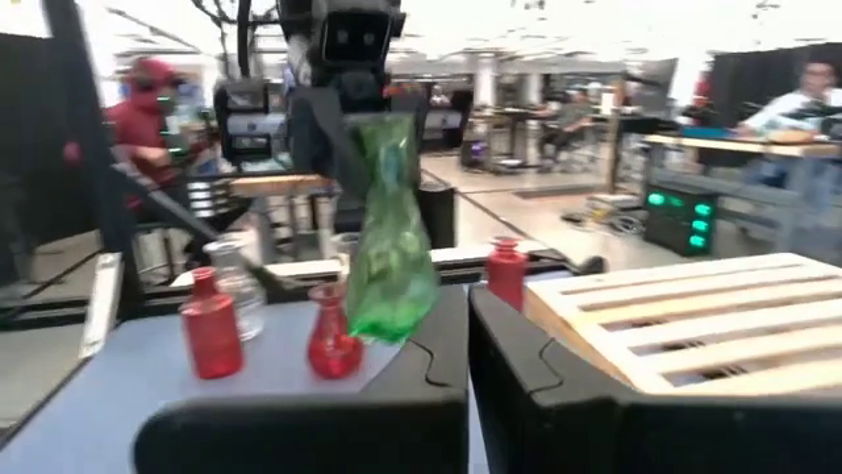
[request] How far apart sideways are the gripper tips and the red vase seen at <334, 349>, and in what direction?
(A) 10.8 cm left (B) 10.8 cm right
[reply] A
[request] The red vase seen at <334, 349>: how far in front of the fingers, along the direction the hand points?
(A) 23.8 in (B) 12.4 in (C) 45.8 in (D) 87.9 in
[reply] B
